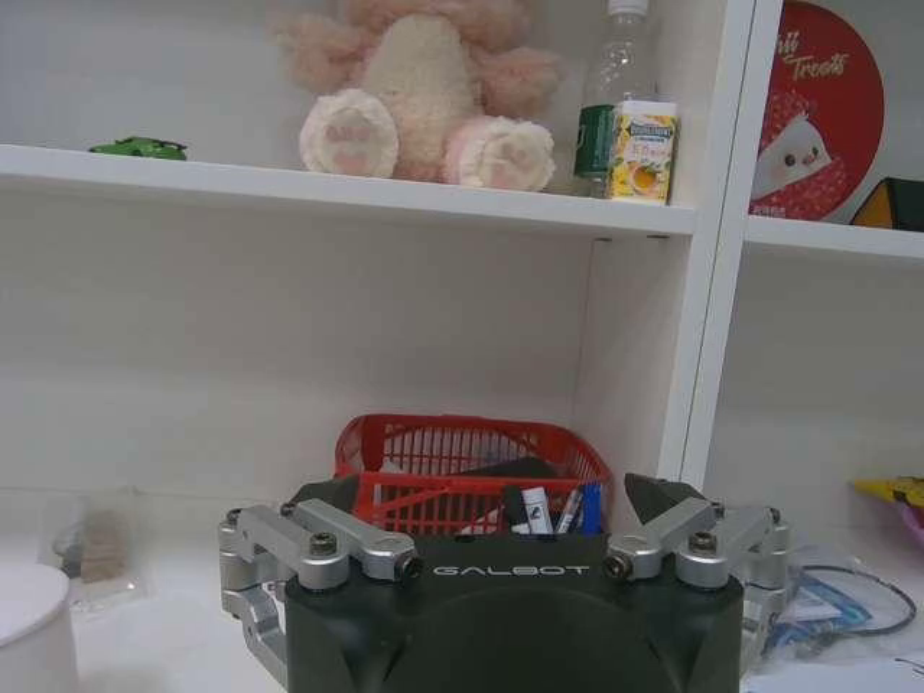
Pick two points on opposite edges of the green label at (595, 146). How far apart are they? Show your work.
Physical size: about 5.7 cm
Edges: (592, 176), (600, 106)
Apparent size = sqrt((600 - 592)^2 + (176 - 106)^2) = 70 px
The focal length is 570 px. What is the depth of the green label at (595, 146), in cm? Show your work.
Depth = focal length * physical size / apparent size = 570 * 5.7 / 70 = 46.4 cm
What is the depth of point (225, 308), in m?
0.62
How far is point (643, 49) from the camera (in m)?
0.47
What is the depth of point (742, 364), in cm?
67.8
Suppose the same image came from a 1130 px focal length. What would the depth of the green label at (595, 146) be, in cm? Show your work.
Depth = focal length * physical size / apparent size = 1130 * 5.7 / 70 = 92.0 cm
